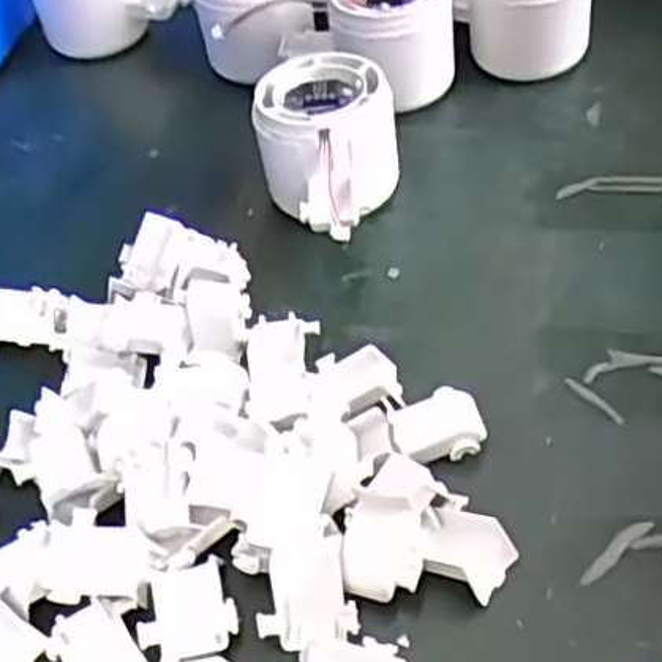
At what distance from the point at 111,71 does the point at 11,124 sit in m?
0.068

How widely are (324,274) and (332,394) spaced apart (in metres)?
0.076

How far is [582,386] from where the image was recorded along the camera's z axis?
1.106 ft

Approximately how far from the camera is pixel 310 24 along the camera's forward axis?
490 mm

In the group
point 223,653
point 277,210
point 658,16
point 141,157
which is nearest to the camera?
point 223,653

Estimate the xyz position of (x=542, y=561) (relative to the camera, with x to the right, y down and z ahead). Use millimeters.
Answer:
(66, 72, 290)

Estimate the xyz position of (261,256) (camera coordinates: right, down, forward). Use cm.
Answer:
(-2.9, -3.1, 41.0)

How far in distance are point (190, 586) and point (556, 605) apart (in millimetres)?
113

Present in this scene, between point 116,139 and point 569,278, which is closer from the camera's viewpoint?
point 569,278

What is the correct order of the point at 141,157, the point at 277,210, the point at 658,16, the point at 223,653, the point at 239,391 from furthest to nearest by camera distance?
the point at 658,16 → the point at 141,157 → the point at 277,210 → the point at 239,391 → the point at 223,653

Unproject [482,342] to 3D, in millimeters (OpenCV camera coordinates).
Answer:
(58, 5, 363)

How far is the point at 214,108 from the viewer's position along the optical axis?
0.514m

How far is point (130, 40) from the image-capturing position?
0.549 meters

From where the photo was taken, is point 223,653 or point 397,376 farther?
point 397,376

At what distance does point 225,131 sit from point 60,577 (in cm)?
26.7

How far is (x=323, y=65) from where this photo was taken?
16.42 inches

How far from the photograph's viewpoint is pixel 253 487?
0.985ft

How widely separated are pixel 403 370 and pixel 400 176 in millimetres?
112

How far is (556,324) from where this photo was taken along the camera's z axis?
361 mm

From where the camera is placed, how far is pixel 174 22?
54.4 centimetres

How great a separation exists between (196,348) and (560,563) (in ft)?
0.533

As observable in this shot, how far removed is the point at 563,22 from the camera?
1.515ft

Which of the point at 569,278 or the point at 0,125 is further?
the point at 0,125
